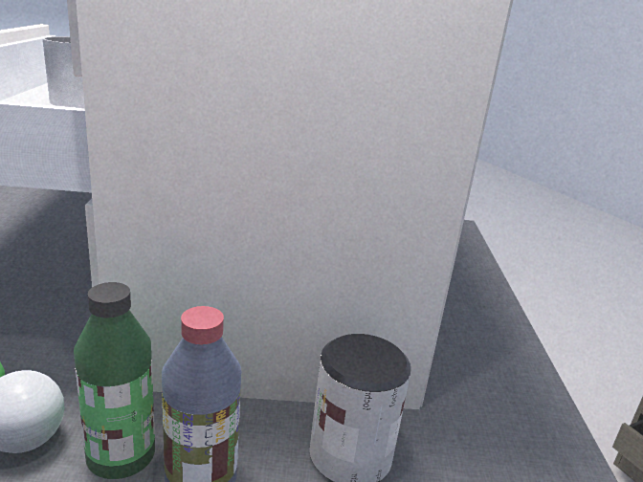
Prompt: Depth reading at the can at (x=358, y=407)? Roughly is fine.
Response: 43 centimeters or so.

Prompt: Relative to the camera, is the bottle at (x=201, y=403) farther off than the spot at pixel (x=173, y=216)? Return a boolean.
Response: False

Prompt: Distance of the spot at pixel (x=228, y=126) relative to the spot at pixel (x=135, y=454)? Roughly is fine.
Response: About 28 centimeters.

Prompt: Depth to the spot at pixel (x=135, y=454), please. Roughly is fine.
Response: Roughly 45 centimeters.

